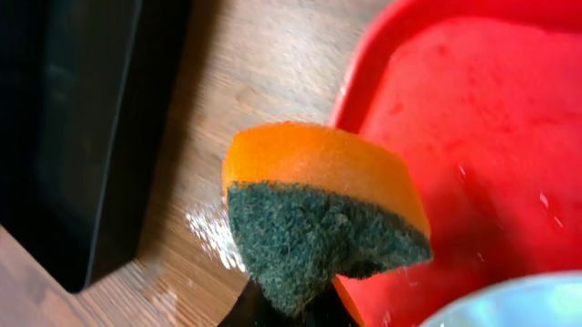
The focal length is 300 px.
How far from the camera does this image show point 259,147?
0.076 metres

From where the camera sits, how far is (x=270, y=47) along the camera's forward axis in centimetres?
18.0

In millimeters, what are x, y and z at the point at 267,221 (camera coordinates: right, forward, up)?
(-5, 66, -13)

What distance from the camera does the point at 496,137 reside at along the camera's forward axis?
0.421 ft

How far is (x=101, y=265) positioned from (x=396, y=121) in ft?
0.734

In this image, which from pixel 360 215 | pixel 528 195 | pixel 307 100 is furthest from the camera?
pixel 307 100

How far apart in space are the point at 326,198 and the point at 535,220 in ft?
0.375

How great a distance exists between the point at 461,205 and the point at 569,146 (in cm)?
4.6

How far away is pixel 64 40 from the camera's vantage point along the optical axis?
0.275m

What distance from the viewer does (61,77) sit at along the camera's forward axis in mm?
282

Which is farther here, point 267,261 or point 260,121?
point 260,121

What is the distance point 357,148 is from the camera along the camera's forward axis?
0.076 metres

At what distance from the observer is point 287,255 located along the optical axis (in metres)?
0.065

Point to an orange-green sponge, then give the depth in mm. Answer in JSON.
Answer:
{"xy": [318, 214], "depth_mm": 64}

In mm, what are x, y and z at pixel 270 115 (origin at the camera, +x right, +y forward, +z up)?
(-12, 183, 29)

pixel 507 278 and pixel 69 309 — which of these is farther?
pixel 69 309

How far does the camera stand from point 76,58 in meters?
0.269

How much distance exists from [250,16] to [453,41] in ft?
0.386
